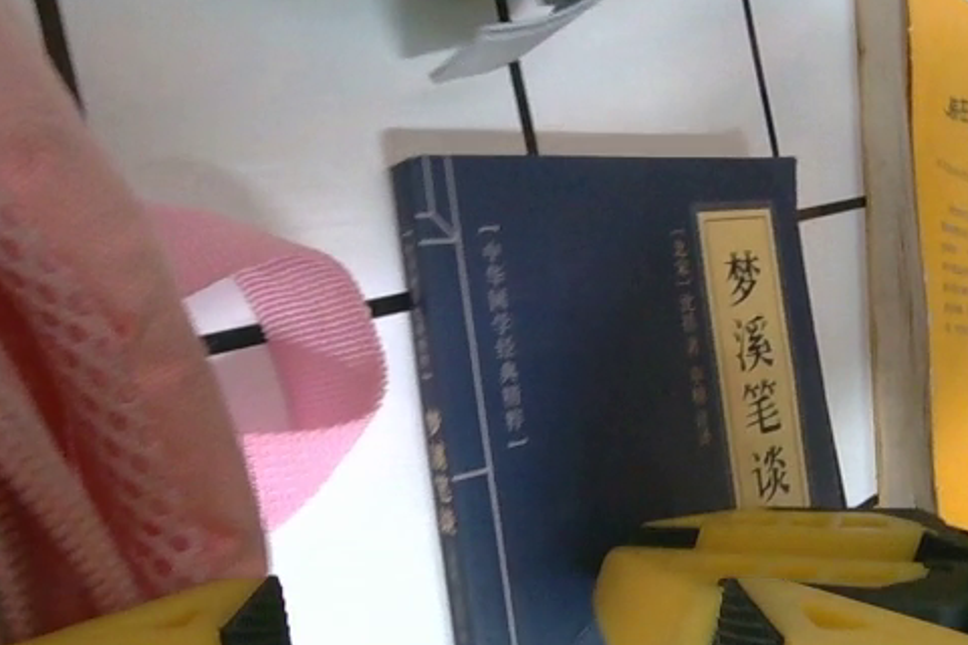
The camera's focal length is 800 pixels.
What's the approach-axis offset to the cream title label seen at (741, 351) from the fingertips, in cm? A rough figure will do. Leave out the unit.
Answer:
12
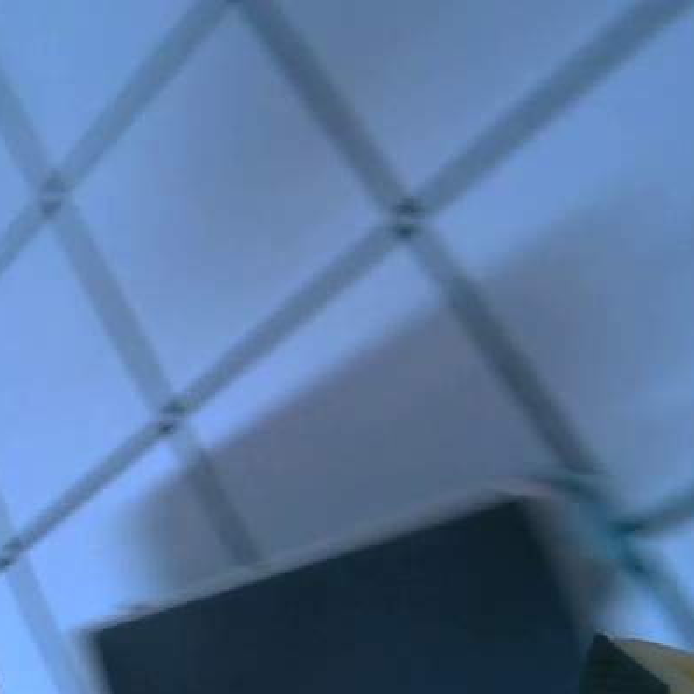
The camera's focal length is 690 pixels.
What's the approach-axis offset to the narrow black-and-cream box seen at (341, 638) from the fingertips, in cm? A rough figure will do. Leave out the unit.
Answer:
4
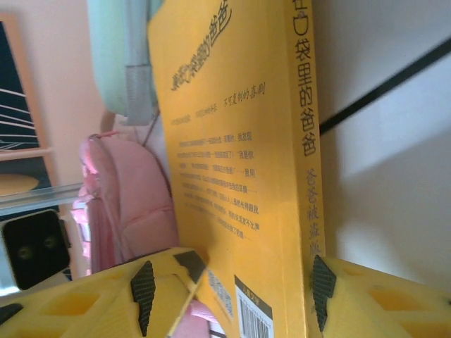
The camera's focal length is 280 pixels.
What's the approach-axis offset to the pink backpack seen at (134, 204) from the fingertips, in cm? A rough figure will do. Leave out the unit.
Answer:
15
